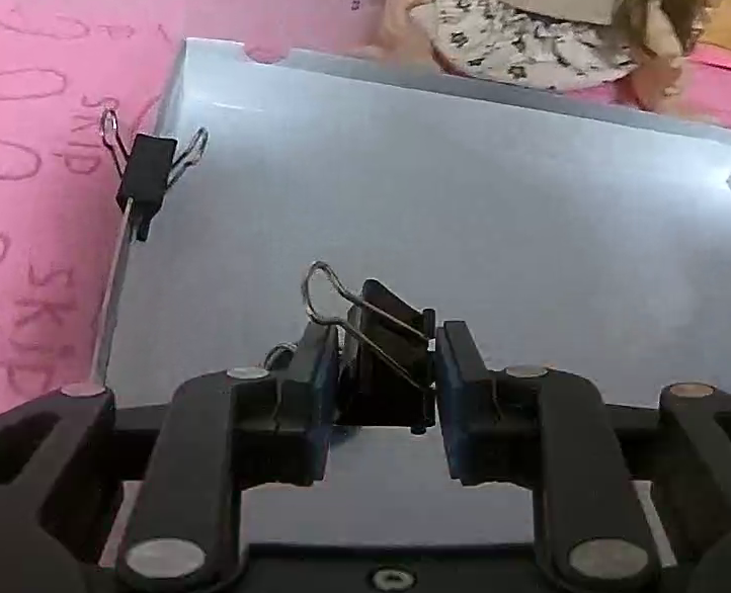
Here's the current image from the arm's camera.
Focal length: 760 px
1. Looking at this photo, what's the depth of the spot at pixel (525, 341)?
27.7 centimetres
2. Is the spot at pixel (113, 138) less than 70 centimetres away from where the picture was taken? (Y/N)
Y
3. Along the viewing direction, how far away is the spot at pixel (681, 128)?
35.5 centimetres
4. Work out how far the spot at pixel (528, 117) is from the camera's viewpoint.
34.1 centimetres
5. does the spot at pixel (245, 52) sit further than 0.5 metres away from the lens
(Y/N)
N
